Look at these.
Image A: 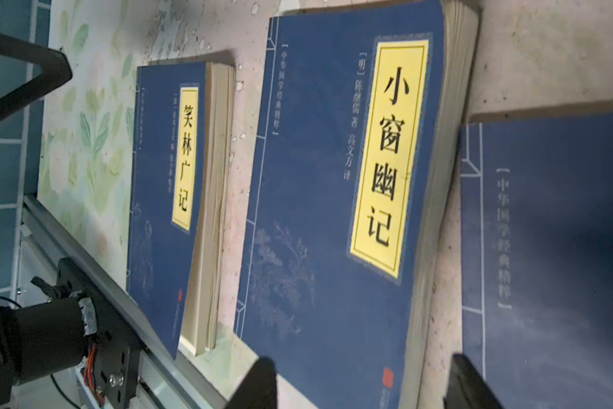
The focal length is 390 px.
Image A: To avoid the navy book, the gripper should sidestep right.
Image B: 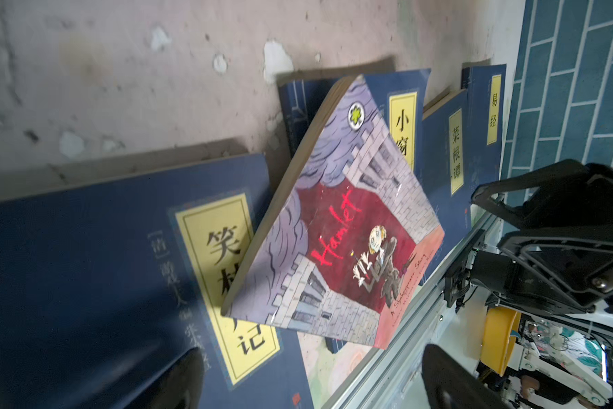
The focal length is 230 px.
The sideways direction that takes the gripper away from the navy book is left.
